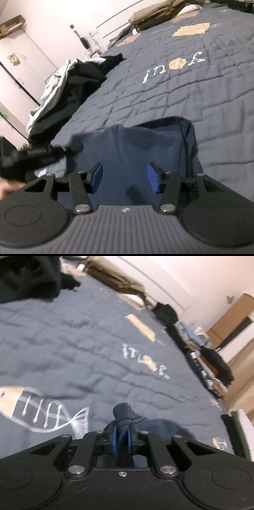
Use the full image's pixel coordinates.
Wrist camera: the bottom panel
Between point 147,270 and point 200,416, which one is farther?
point 147,270

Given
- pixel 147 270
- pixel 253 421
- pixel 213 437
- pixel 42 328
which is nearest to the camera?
pixel 42 328

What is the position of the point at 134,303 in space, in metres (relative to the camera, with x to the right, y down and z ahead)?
(0.065, -0.684, 1.222)

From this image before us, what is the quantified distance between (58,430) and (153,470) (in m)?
0.129

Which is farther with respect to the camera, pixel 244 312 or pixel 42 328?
pixel 244 312

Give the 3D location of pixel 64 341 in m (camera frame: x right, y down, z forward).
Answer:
(-0.114, -0.077, 0.264)

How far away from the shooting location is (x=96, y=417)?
206mm

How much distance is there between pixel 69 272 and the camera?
2.450 feet

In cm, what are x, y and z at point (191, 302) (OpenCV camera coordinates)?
(79.7, -99.8, 163.3)

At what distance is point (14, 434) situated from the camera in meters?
0.114

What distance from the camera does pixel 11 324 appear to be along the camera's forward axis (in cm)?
19.3

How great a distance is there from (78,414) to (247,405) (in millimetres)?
1674

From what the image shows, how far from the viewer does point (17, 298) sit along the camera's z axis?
0.236m

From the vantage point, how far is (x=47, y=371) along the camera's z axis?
0.195 meters

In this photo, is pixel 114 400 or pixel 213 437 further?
pixel 213 437

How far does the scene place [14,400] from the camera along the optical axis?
134 millimetres

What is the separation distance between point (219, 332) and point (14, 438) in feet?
7.274

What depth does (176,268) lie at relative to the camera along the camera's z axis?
4.319ft

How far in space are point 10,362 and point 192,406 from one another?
1.664 ft

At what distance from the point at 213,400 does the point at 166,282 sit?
1.352 m

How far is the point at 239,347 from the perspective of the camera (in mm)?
1533

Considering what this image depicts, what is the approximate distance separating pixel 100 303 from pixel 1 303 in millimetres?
451

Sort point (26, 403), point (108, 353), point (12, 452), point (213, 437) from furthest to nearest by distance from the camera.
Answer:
1. point (213, 437)
2. point (108, 353)
3. point (26, 403)
4. point (12, 452)
